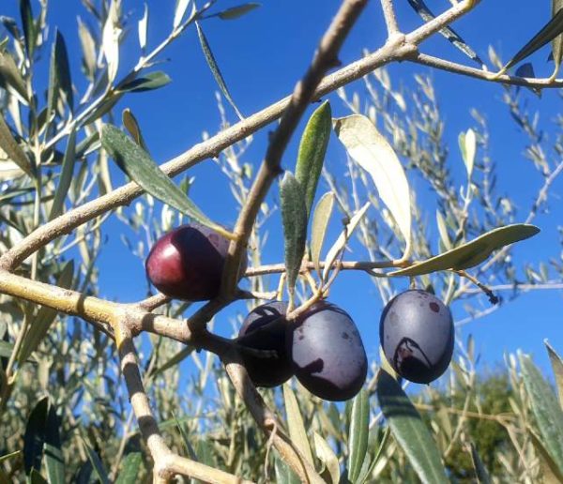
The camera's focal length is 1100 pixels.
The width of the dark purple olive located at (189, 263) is 18 millimeters.
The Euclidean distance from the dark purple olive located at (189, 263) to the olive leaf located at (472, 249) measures 66 millimeters.
